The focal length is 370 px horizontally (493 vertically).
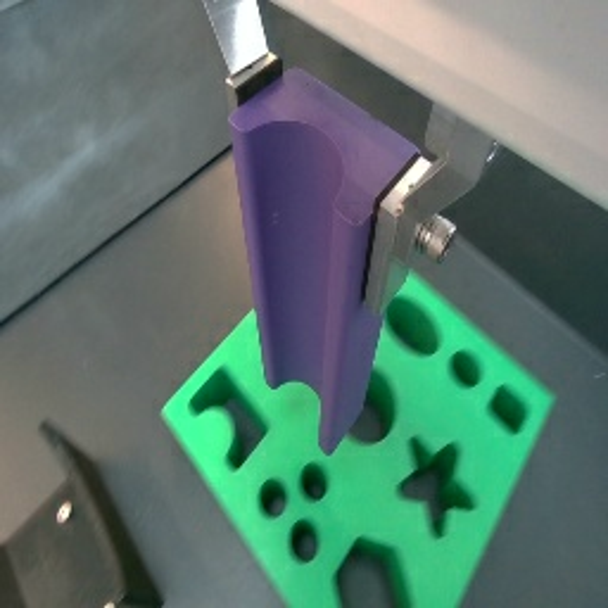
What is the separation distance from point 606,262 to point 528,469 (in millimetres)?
157

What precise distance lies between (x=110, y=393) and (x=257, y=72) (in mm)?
312

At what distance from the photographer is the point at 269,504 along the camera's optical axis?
1.010ft

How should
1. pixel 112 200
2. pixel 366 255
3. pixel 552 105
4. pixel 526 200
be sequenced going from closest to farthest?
1. pixel 552 105
2. pixel 366 255
3. pixel 526 200
4. pixel 112 200

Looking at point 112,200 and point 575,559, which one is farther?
point 112,200

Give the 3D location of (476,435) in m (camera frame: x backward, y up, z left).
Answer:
(-0.288, -0.078, -0.140)

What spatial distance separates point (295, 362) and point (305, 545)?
0.141 meters

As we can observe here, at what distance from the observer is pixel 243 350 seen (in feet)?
1.064

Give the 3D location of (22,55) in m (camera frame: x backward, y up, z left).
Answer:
(-0.395, 0.200, 0.295)

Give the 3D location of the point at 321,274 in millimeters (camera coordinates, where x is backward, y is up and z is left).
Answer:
(-165, 10, -11)

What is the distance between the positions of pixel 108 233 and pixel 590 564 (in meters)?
0.528

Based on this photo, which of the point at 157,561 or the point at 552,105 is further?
the point at 157,561

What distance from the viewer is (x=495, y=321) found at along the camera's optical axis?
38.8 centimetres

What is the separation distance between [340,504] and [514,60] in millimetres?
248

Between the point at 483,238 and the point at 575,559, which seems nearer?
the point at 575,559

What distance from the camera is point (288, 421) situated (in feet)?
0.972

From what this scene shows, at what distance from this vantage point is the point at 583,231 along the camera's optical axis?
0.334 metres

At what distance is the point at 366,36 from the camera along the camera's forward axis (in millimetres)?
83

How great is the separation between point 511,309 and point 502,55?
382mm

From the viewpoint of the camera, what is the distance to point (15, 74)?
0.392 m

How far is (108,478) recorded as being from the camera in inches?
12.87

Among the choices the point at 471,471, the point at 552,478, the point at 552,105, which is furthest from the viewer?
the point at 552,478

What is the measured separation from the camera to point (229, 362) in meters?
0.319
